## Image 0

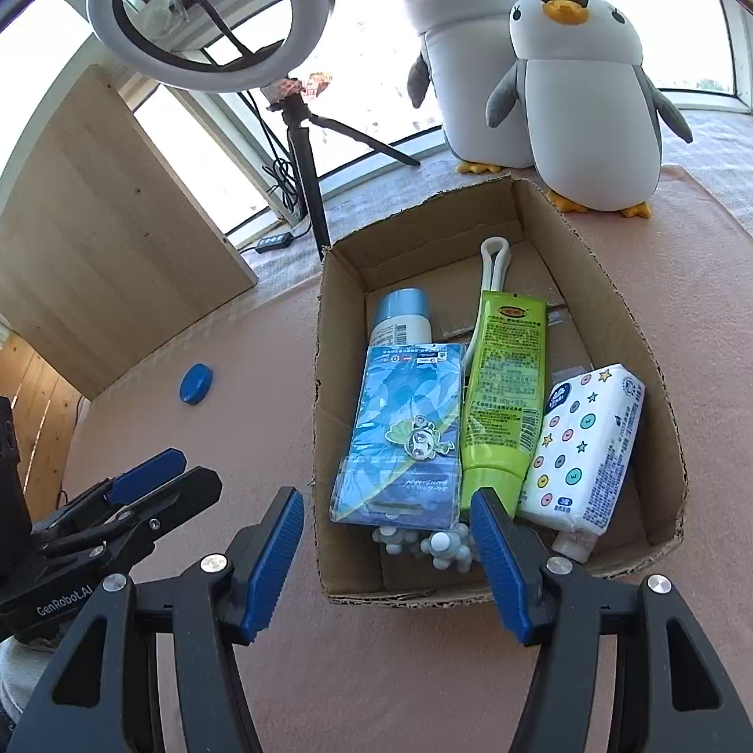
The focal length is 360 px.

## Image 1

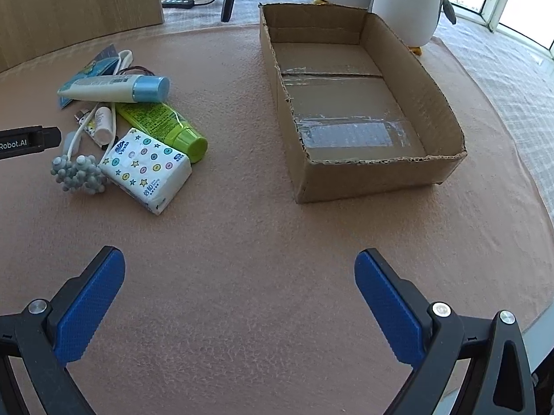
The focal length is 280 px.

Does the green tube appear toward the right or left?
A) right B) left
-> B
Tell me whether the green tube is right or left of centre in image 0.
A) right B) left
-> A
